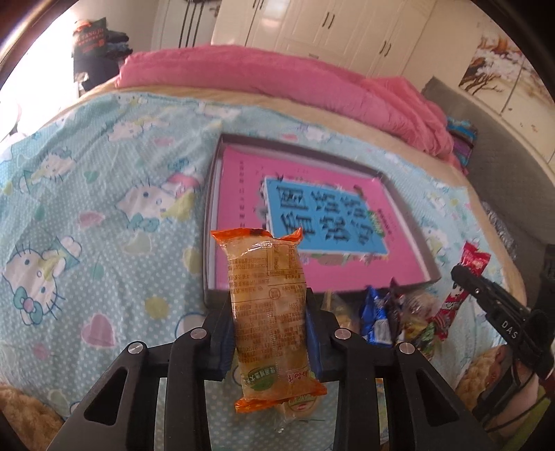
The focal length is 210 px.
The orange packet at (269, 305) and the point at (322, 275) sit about 0.128 m from each other.
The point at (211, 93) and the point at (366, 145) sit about 0.416 m from each other.
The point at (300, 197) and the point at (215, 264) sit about 0.148 m from each other.
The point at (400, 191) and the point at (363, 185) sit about 0.116 m from each other.
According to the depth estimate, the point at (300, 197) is 0.278 m from the camera.
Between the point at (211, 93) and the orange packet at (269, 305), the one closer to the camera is the orange packet at (269, 305).
